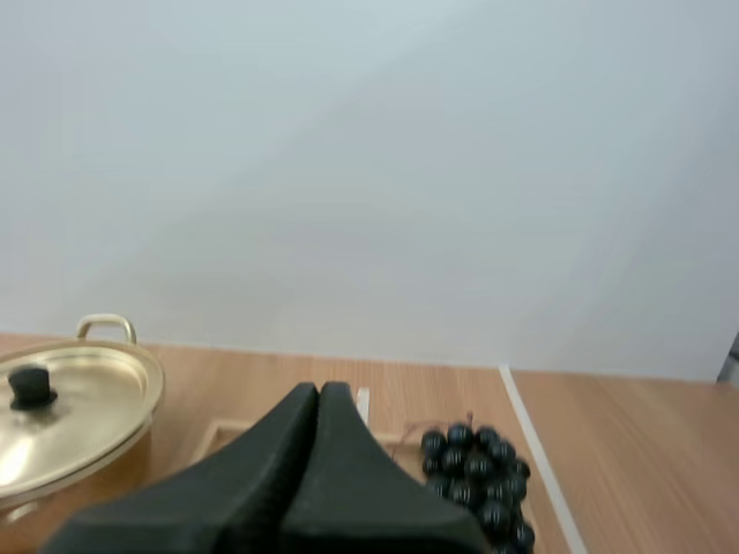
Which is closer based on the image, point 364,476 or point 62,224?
point 364,476

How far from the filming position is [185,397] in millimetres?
451

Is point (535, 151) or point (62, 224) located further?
point (62, 224)

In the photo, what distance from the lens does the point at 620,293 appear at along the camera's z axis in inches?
19.30

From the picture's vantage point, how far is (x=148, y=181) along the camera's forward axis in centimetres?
45.7

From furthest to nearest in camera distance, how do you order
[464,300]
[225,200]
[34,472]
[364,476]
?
1. [464,300]
2. [225,200]
3. [34,472]
4. [364,476]

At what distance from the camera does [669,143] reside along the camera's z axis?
424 millimetres

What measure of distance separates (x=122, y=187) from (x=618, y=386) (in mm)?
587

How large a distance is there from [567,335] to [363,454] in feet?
1.619

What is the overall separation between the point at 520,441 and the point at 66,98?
0.543 m

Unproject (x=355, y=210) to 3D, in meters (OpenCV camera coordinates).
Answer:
(-0.018, -0.073, 0.462)

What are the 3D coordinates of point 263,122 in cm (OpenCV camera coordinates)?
(-10.4, -15.3, 42.9)

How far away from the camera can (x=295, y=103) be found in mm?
420

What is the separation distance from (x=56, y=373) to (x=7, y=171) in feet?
0.814

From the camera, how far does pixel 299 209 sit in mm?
464

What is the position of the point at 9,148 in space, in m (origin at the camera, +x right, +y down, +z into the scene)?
(-0.365, -0.134, 0.447)

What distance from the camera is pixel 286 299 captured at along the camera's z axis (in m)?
0.508

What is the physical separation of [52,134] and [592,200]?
54.3cm

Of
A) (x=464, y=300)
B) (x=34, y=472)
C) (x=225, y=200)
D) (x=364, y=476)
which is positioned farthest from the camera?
(x=464, y=300)

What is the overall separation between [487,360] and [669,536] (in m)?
0.235

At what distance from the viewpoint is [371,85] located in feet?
1.351

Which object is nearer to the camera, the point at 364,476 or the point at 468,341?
the point at 364,476

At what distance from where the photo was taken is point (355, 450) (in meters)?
0.077
